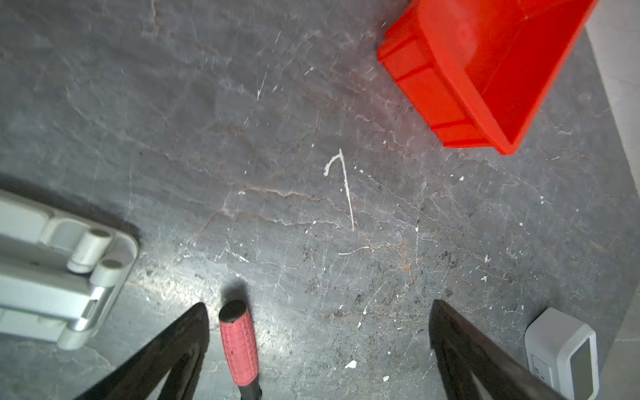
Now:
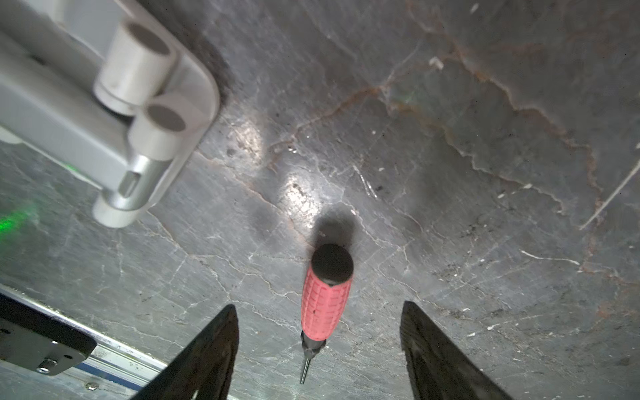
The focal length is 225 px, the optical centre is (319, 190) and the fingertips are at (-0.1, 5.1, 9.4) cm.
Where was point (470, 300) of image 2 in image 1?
[338, 298]
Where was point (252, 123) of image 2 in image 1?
[160, 251]
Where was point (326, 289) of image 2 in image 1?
[231, 327]
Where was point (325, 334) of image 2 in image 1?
[250, 372]
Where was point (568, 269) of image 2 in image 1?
[367, 252]
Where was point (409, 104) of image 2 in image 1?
[238, 211]
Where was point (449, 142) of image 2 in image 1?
[266, 219]
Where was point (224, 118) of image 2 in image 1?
[142, 255]
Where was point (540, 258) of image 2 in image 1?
[350, 253]
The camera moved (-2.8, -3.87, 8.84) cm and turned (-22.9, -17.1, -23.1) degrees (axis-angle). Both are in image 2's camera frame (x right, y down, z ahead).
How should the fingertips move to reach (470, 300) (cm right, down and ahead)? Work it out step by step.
Match in image 1: (338, 298)
Lens distortion: small
Corrected for the turn = (338, 298) rotated by (22.9, 17.1, 23.1) degrees = (377, 217)
Shift in x = 377 - 470 = -93 px
Pixels from centre = 377 - 319 = 58 px
Depth = (focal length · move right - pixels from centre · move ahead) / shift = (225 · (-2.8) - 58 · 8.84) / (-93) = (-630 - 512.72) / (-93) = -1142.72 / (-93) = 12.3 cm
Right of the camera ≈ 8.3 cm
Down from the camera ≈ 5.7 cm
From the fingertips = (right, down, depth) - fingertips = (8.3, 5.7, 12.3) - (-0.1, 5.1, 9.4) = (8.4, 0.6, 2.9) cm
Between the fingers? no
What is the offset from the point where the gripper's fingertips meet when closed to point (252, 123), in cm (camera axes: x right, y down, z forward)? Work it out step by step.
Match in image 1: (160, 251)
Lens distortion: small, but non-square pixels can throw off triangulation
Depth ≈ 8.1 cm
Right of the camera ≈ -2.4 cm
Down from the camera ≈ -2.2 cm
From the fingertips = (right, down, depth) - fingertips = (-2.4, -2.2, 8.1) - (-0.1, 5.1, 9.4) = (-2.3, -7.3, -1.3) cm
Between the fingers? no
